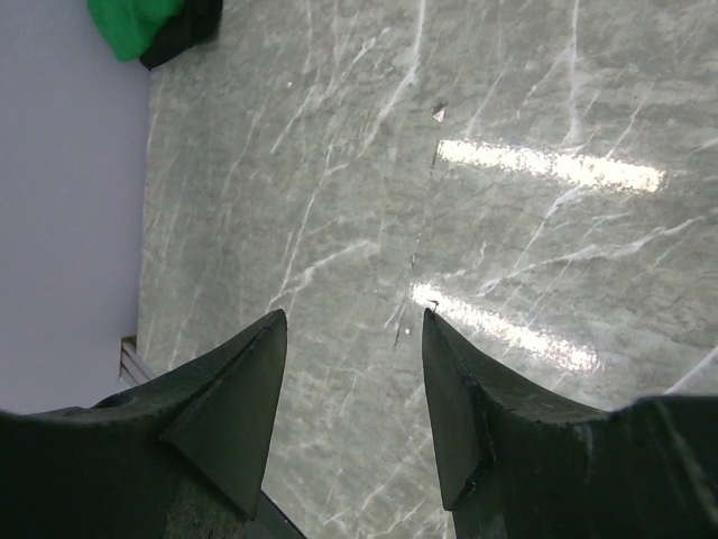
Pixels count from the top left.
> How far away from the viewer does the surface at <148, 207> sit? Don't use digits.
Sixty-five centimetres.
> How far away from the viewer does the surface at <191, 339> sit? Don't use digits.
Fifty-eight centimetres.
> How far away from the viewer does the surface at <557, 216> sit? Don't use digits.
Twenty-six centimetres.
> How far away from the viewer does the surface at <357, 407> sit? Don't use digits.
Thirty-eight centimetres.
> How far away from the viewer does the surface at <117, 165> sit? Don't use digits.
Sixty-six centimetres.
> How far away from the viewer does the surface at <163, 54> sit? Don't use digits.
Fifty-six centimetres.
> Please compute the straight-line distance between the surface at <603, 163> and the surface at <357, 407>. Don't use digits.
Twenty-six centimetres.
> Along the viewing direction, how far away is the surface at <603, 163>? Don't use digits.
Twenty-four centimetres.
